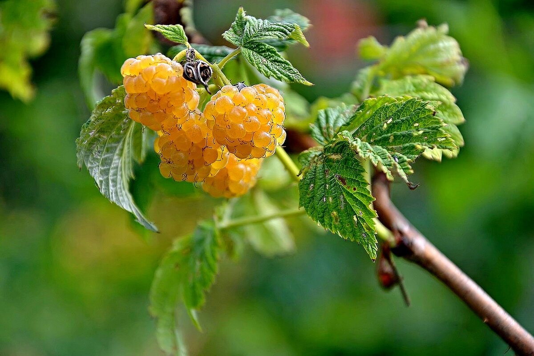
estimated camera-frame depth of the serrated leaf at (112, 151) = 195 mm.
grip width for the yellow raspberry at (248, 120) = 19 mm.
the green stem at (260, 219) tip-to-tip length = 28 mm.
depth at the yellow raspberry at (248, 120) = 174 mm.
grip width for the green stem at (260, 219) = 2 mm.
